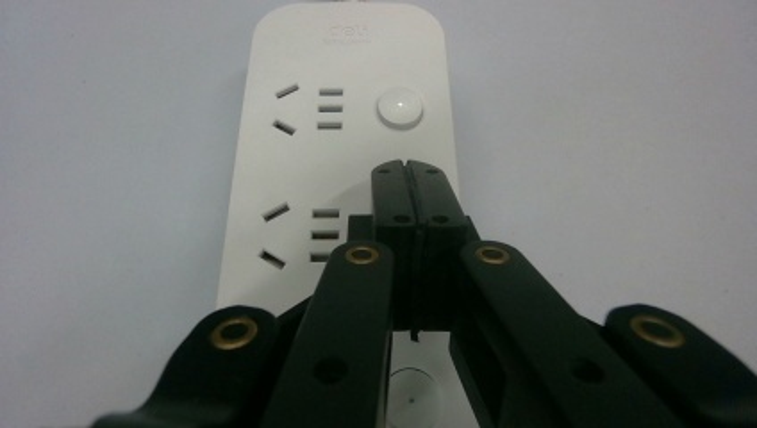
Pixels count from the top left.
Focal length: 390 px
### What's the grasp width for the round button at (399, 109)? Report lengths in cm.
1.5cm.

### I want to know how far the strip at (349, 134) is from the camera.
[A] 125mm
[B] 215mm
[A] 125mm

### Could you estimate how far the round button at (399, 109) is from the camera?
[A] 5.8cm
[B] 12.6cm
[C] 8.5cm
[B] 12.6cm

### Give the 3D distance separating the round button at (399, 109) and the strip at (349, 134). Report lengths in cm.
1.8cm.

